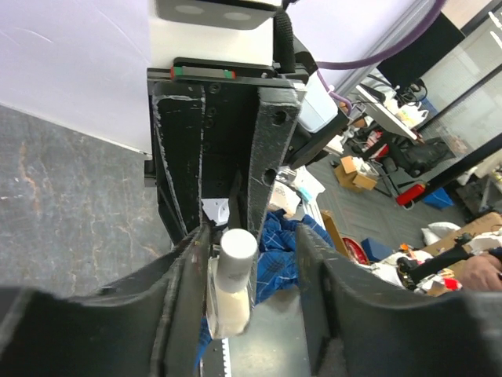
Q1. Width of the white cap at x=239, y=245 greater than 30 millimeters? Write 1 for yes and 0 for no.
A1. 0

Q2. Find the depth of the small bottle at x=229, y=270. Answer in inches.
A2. Roughly 5.3 inches.

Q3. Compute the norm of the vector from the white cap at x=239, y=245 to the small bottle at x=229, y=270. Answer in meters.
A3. Roughly 0.013 meters.

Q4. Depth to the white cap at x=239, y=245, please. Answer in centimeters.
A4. Roughly 13.2 centimeters.

